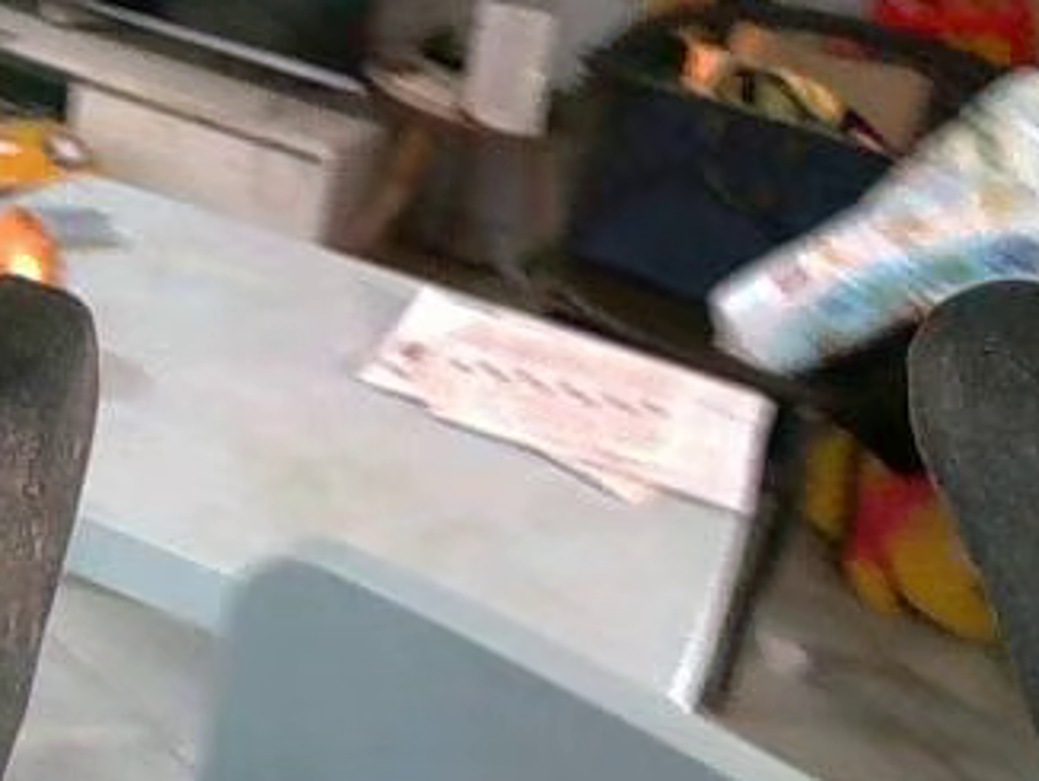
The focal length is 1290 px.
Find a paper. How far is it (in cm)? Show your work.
Location: (623, 416)
Endpoints: (384, 344), (755, 468)
Apparent size = sqrt((755 - 384)^2 + (468 - 344)^2) = 391 px
Actual size: about 31.6 cm
Depth = focal length * actual size / apparent size = 1290 * 31.6 / 391 = 104.3 cm
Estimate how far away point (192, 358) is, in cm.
100.3
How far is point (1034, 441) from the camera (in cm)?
8.6
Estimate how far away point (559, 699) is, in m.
0.461
